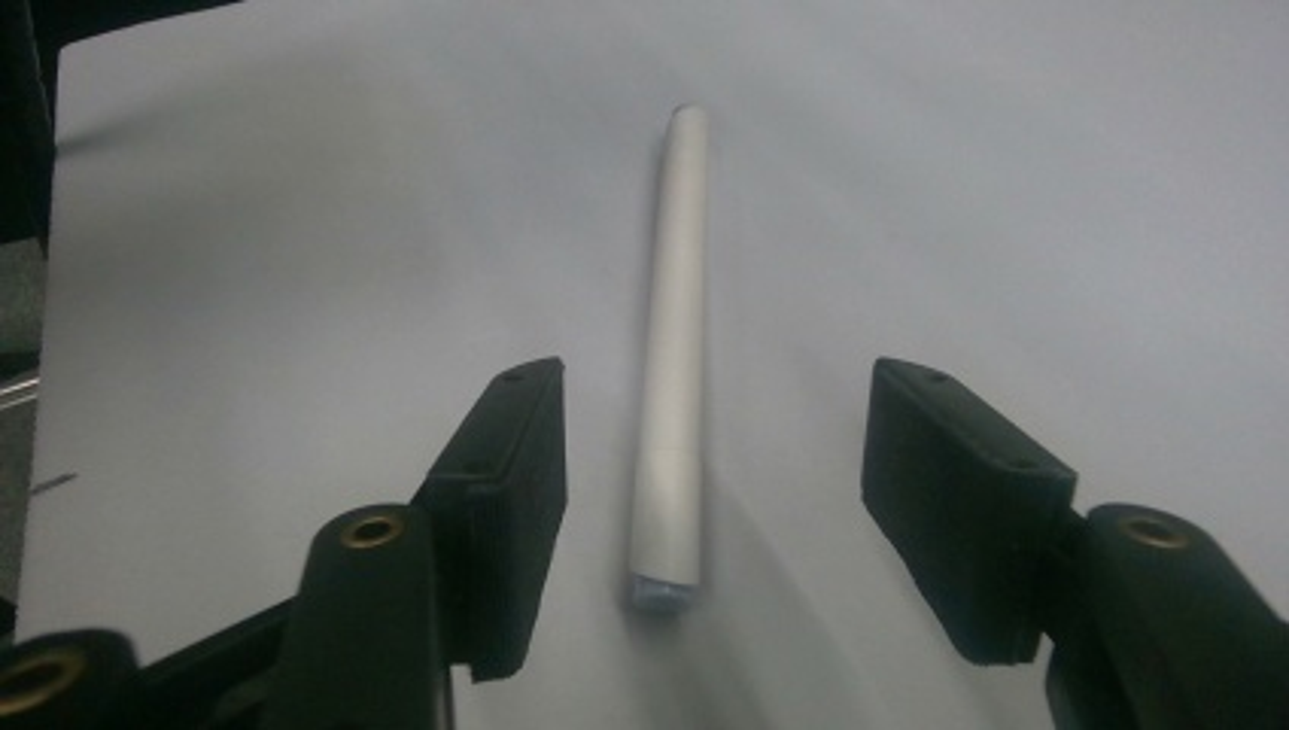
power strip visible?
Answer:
No.
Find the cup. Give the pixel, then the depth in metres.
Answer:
No cup in view.
Locate the white pen and estimate the distance from the camera (metres).
Answer:
(673, 351), 0.146 m
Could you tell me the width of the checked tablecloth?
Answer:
Not in this picture.
